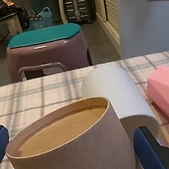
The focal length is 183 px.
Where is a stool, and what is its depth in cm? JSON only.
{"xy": [48, 51], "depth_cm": 65.4}
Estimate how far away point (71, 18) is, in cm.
222.9
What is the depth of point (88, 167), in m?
0.080
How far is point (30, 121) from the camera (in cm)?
26.3
